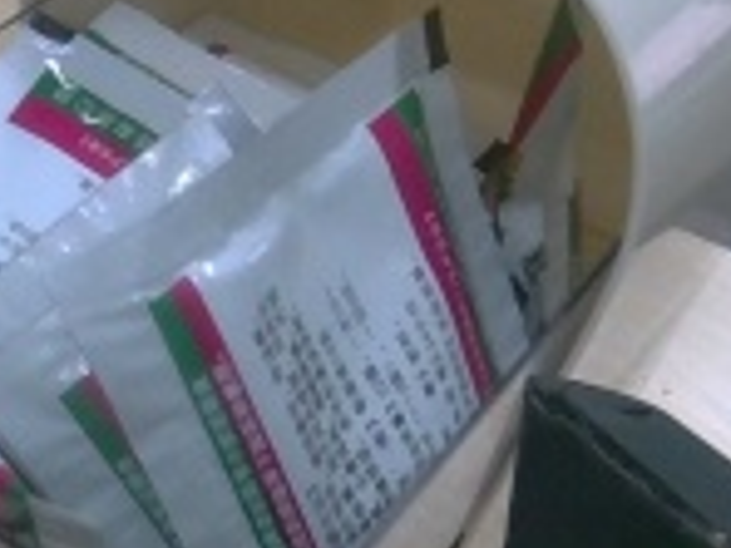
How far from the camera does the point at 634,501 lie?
85 millimetres

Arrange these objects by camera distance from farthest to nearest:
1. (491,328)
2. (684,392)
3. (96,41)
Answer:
(684,392) → (96,41) → (491,328)

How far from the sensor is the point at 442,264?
17.4cm

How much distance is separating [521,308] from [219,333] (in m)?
0.068

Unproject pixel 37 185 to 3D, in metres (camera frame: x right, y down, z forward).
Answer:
(-0.061, -0.017, 0.194)

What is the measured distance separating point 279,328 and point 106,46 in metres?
0.101

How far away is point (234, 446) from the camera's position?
14.0 centimetres

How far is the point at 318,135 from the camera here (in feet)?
0.516

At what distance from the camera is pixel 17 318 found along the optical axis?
5.91 inches

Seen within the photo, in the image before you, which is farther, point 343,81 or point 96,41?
point 96,41

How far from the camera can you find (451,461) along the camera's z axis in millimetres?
170

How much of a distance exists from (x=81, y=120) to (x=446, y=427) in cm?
8.9

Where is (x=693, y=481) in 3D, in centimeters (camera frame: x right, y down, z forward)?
(2.4, 1.6, 8.5)

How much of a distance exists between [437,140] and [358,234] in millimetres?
25

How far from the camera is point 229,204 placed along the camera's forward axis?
5.68 inches

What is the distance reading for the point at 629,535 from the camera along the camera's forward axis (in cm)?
8.5

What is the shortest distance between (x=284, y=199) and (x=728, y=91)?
0.279ft

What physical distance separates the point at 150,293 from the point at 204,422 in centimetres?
1.8

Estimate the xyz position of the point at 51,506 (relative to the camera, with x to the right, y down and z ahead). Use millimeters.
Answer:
(-39, 29, 130)

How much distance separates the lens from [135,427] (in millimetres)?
130

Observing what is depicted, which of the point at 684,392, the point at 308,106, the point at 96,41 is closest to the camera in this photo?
the point at 308,106

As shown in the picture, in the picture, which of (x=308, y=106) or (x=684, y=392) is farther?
(x=684, y=392)
